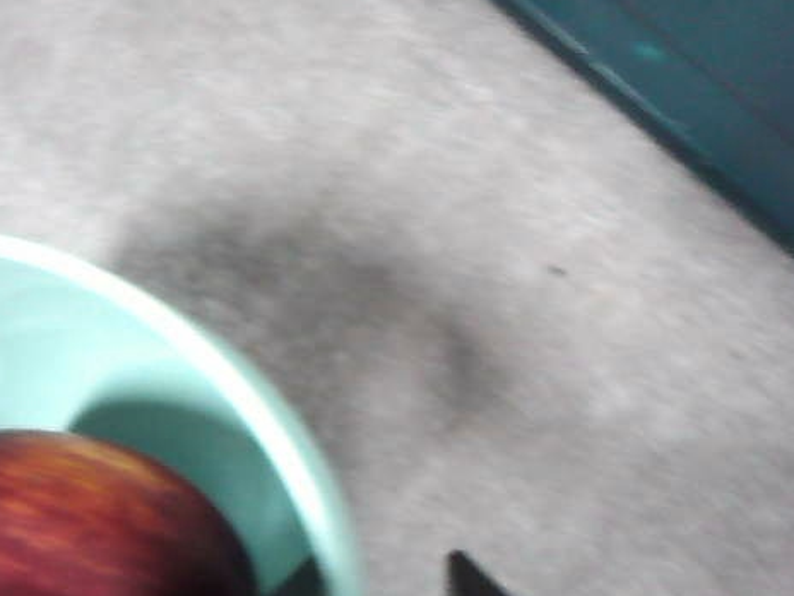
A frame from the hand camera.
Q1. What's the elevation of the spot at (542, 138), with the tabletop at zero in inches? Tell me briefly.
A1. It's 0.0 inches up.

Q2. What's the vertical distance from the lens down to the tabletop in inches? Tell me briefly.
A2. It's 5.8 inches up.

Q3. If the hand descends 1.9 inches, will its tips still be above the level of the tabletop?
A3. no

